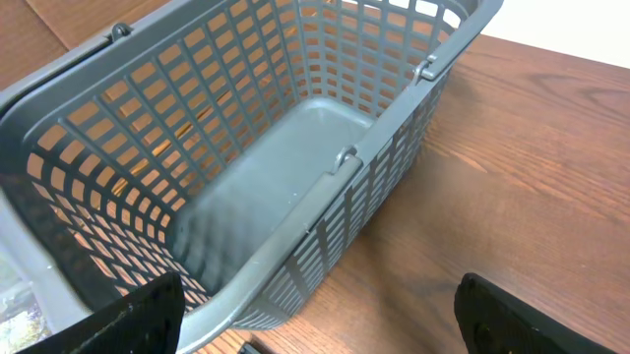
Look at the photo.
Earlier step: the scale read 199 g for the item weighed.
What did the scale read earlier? The scale read 199 g.
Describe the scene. An empty gray plastic basket with slotted sides sits on a brown wooden surface. Two dark gripper fingers show at the bottom edge of the view. Part of a clear, shiny item is visible at the lower left.
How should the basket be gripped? Pinch its rim gently with one finger on each side of the wall, and keep it level while lifting.
Straight-line distance, gripper fingertips to the basket near (296,226)? Round it. Roughly 3in
